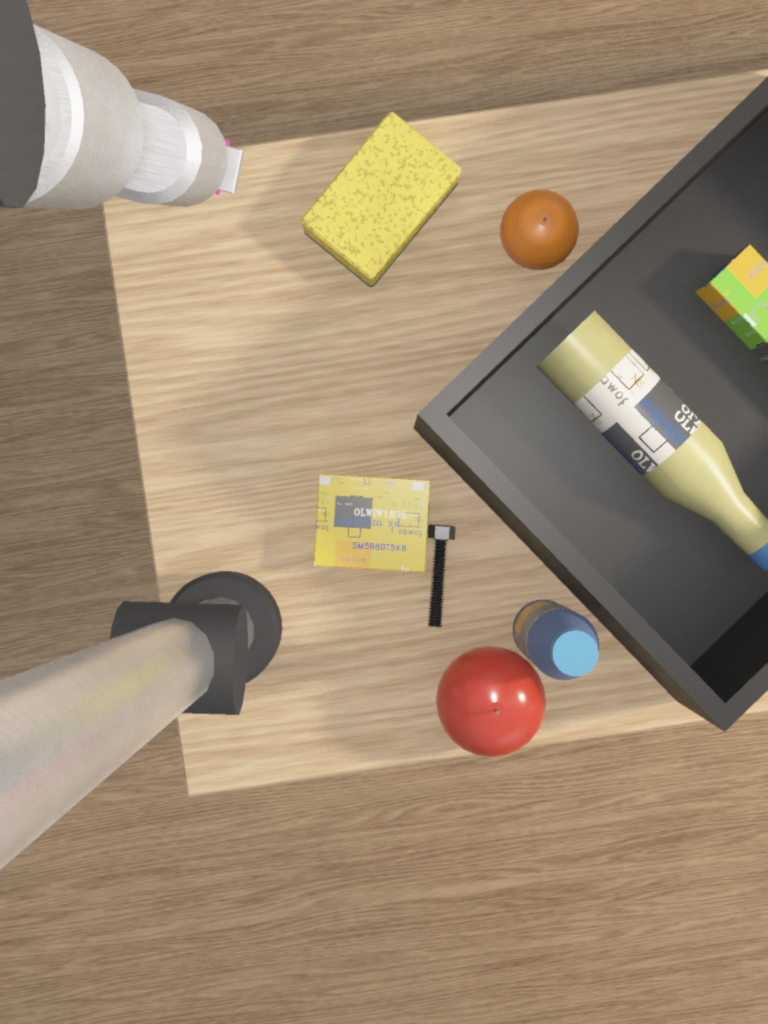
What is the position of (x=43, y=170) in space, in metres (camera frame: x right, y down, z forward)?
(-0.122, -0.122, 0.380)

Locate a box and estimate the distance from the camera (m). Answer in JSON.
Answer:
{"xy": [372, 522], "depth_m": 0.814}

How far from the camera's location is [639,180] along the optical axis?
2.767 feet

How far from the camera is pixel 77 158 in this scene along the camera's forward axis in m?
0.383

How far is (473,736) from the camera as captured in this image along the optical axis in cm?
77.2

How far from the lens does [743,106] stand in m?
0.723

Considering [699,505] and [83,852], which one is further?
[83,852]

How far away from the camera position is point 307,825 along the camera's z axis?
5.005ft

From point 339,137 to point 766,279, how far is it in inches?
13.72

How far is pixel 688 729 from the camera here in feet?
5.004

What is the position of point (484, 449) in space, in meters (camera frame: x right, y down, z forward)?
(0.079, -0.049, 0.840)

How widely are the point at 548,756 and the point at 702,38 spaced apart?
41.53 inches

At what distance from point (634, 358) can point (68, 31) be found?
1.138 meters

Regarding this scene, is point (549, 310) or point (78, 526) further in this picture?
point (78, 526)

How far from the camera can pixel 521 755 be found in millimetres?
1526

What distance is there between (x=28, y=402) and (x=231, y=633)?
1021 mm

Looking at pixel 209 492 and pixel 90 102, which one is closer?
pixel 90 102

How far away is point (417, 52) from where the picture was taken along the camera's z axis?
153.1cm
